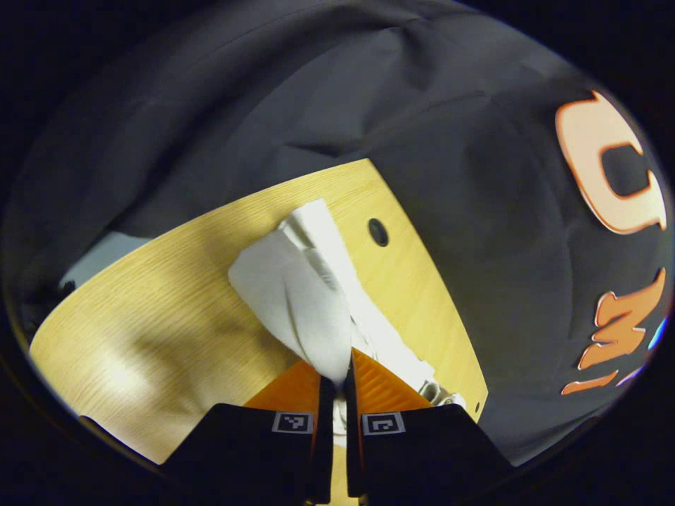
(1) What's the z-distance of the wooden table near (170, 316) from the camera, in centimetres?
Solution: 13.4
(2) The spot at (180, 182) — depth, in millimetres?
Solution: 397
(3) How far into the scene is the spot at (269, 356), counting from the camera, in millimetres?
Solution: 179
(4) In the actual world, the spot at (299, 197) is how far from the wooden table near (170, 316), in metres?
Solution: 0.217
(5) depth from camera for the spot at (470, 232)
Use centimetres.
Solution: 40.9
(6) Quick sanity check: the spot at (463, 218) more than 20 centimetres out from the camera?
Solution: yes
